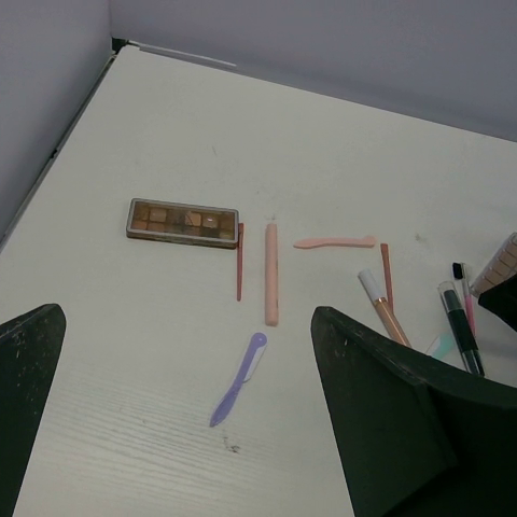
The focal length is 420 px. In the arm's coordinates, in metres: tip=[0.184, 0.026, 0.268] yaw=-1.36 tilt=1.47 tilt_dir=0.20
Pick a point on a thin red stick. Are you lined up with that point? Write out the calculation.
Thin red stick: at (239, 276)
Spot straight below the gripper: (164, 449)
Error right in the image: about 0.074 m
Error up in the image: about 0.182 m
Image right, in the arm's axes = (cos(yaw), sin(yaw)) = (cos(-1.36), sin(-1.36)) = (0.209, -0.978)
Image up, in the arm's axes = (-sin(yaw), cos(yaw)) = (0.978, 0.209)
Move = error right * image right + error up * image up = 0.074 * (0.209, -0.978) + 0.182 * (0.978, 0.209) = (0.193, -0.034) m
Target = tip + move = (0.184, 0.026) + (0.193, -0.034) = (0.377, -0.008) m
Distance to move = sqrt(0.193^2 + (-0.034)^2) = 0.196 m
Lined up (within 0.02 m)? 0.196 >= 0.02, so no
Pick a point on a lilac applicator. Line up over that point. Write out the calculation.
Lilac applicator: at (239, 379)
Spot straight below the gripper: (164, 449)
Error right in the image: about 0.069 m
Error up in the image: about 0.065 m
Image right, in the arm's axes = (cos(yaw), sin(yaw)) = (cos(-1.36), sin(-1.36)) = (0.209, -0.978)
Image up, in the arm's axes = (-sin(yaw), cos(yaw)) = (0.978, 0.209)
Move = error right * image right + error up * image up = 0.069 * (0.209, -0.978) + 0.065 * (0.978, 0.209) = (0.078, -0.054) m
Target = tip + move = (0.184, 0.026) + (0.078, -0.054) = (0.262, -0.028) m
Distance to move = sqrt(0.078^2 + (-0.054)^2) = 0.095 m
Lined up before the move (within 0.02 m)? 0.095 >= 0.02, so no
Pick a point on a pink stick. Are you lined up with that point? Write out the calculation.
Pink stick: at (271, 273)
Spot straight below the gripper: (164, 449)
Error right in the image: about 0.110 m
Error up in the image: about 0.187 m
Image right, in the arm's axes = (cos(yaw), sin(yaw)) = (cos(-1.36), sin(-1.36)) = (0.209, -0.978)
Image up, in the arm's axes = (-sin(yaw), cos(yaw)) = (0.978, 0.209)
Move = error right * image right + error up * image up = 0.110 * (0.209, -0.978) + 0.187 * (0.978, 0.209) = (0.206, -0.068) m
Target = tip + move = (0.184, 0.026) + (0.206, -0.068) = (0.390, -0.042) m
Distance to move = sqrt(0.206^2 + (-0.068)^2) = 0.217 m
Lined up (within 0.02 m)? 0.217 >= 0.02, so no
